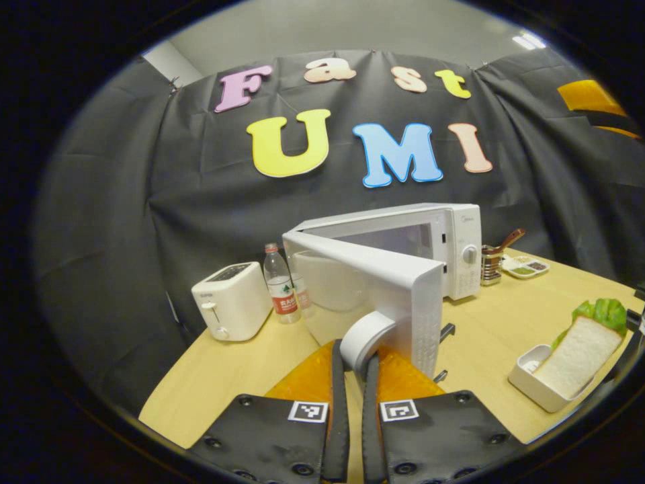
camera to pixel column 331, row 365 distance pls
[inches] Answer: 4.1 inches
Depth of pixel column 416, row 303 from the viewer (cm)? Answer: 10.5 centimetres
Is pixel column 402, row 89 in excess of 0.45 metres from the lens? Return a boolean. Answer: True
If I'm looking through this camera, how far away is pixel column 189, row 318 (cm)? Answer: 83.5 centimetres
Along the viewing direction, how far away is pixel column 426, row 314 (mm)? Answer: 109 millimetres
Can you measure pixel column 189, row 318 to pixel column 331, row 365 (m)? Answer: 1.038 metres
